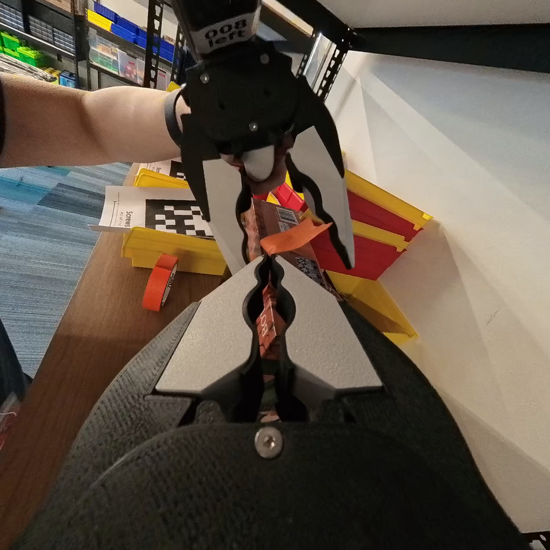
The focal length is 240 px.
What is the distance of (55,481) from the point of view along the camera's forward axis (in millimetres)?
227

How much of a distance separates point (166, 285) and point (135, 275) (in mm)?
131

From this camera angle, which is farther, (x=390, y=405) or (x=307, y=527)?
(x=390, y=405)

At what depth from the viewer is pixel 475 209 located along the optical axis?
1.500 feet

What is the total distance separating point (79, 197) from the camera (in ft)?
7.595

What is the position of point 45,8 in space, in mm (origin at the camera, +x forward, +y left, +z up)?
(3128, 3024, 3507)

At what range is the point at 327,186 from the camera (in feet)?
0.540

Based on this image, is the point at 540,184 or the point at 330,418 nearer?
the point at 330,418

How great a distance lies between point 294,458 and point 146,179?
0.622 m

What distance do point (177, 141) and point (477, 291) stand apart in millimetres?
537

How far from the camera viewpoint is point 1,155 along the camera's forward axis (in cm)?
28.8

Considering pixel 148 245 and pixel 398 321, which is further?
pixel 398 321

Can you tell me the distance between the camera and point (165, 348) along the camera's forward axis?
0.248 ft

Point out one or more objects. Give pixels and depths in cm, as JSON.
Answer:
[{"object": "tape", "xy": [290, 236], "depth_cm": 15.4}, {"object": "box", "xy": [284, 217], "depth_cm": 26.1}]

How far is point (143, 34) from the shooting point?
11.860 ft

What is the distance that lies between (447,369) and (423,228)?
29.0 centimetres

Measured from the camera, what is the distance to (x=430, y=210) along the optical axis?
537 mm

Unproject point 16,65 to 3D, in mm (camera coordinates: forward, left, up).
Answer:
(1923, 2100, 1705)
